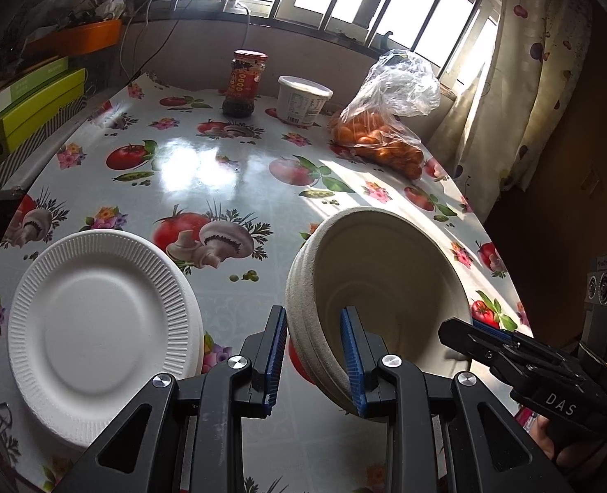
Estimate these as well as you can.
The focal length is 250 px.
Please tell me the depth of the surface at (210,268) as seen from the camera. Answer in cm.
Approx. 21.5 cm.
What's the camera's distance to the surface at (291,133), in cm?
Approx. 45.4 cm.
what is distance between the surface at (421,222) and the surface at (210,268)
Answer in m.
Approx. 0.325 m.
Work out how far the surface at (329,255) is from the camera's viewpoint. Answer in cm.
Approx. 15.2 cm.
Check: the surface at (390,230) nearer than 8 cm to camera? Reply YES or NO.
NO.
